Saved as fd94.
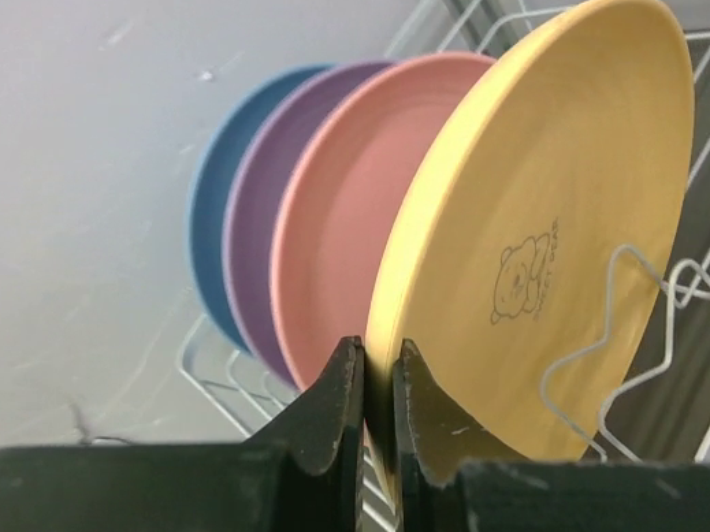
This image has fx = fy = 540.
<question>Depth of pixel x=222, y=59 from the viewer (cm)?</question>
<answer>37.3 cm.</answer>
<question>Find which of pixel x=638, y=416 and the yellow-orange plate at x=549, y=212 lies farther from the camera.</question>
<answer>Pixel x=638, y=416.</answer>
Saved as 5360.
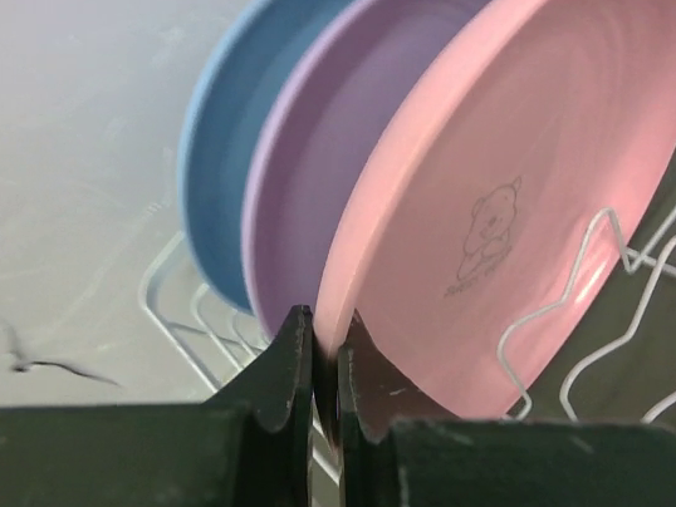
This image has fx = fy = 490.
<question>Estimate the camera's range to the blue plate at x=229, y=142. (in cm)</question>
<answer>22.8 cm.</answer>
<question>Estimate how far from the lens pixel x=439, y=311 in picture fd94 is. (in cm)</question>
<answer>14.7 cm.</answer>
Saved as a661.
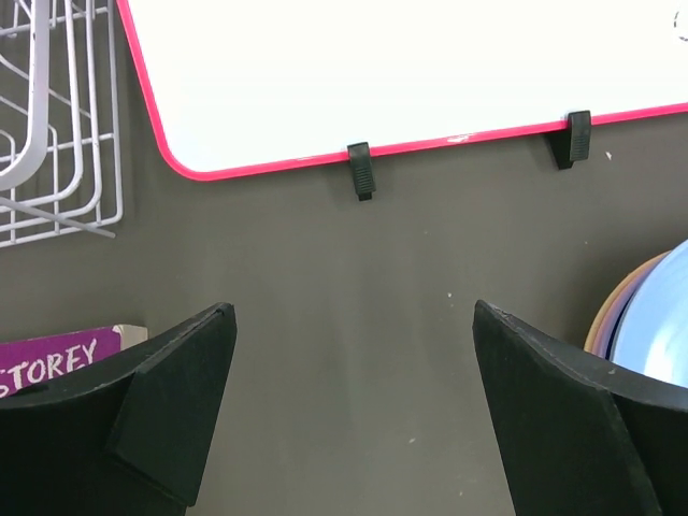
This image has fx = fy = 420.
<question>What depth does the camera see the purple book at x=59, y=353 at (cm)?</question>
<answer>24.6 cm.</answer>
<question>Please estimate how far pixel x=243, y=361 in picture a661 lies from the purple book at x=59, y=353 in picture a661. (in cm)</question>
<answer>10.7 cm.</answer>
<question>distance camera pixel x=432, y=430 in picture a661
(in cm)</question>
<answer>25.4 cm.</answer>
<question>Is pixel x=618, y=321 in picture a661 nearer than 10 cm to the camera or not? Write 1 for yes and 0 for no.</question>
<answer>0</answer>
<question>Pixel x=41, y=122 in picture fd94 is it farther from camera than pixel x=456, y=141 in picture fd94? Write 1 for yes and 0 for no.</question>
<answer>1</answer>
